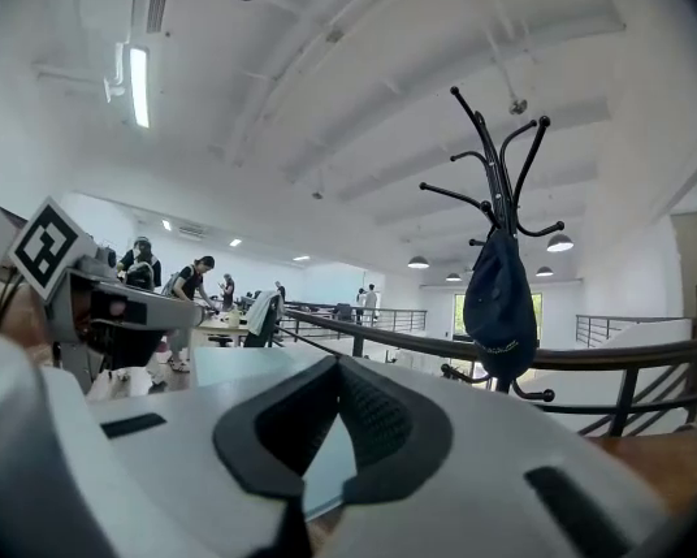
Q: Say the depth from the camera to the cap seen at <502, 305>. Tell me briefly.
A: 0.30 metres or so.
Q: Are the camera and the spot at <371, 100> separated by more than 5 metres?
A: No.
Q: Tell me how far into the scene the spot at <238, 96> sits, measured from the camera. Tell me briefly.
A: The camera is 1.79 metres from the spot at <238, 96>.
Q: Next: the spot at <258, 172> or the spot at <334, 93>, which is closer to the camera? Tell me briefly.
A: Going with the spot at <334, 93>.
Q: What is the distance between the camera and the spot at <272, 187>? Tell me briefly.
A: 3.72 metres, roughly.
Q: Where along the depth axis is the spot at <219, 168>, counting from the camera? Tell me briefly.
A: Roughly 3.05 metres from the viewpoint.
